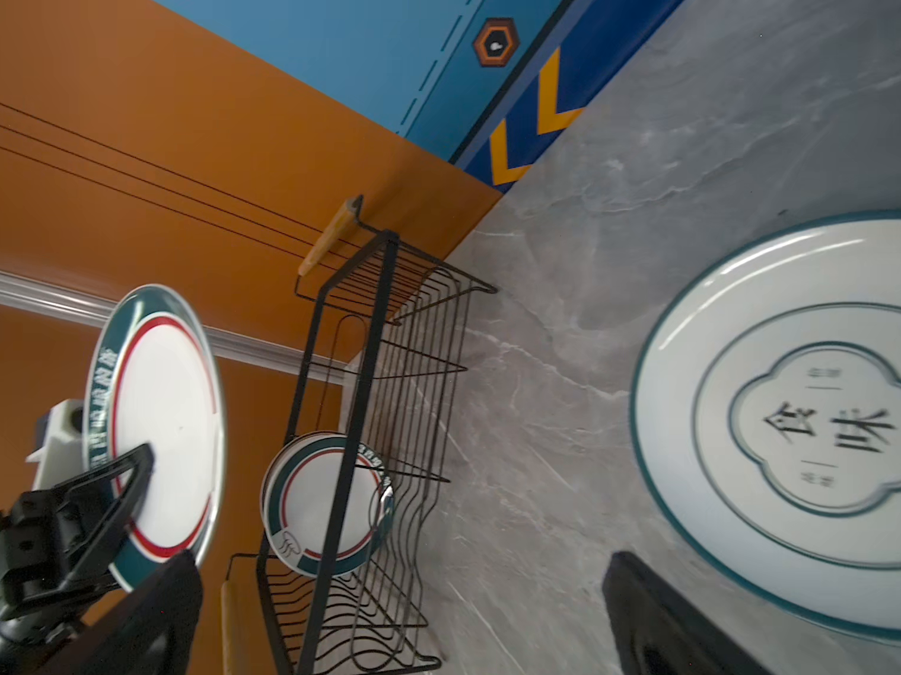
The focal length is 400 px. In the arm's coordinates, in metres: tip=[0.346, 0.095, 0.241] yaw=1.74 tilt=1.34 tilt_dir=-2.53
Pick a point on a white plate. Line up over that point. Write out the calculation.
White plate: pixel (810, 401)
Where the gripper would land: (818, 600)
Offset right in the picture: about 0.034 m (as if seen from straight overhead; perspective puts the point's pixel left of the landing spot)
Offset up in the picture: about 0.079 m
Picture right, in the arm's axes = (cos(yaw), sin(yaw)) = (cos(1.74), sin(1.74)) = (-0.168, 0.986)
Picture up, in the arm's axes = (-sin(yaw), cos(yaw)) = (-0.986, -0.168)
Move = offset right * picture right + offset up * picture up = 0.034 * (-0.168, 0.986) + 0.079 * (-0.986, -0.168) = (-0.084, 0.020) m
Target = tip + move = (0.346, 0.095) + (-0.084, 0.020) = (0.262, 0.115) m
Length of the move = sqrt((-0.084)^2 + 0.020^2) = 0.086 m
Lined up already (within 0.02 m)? 0.086 >= 0.02, so no
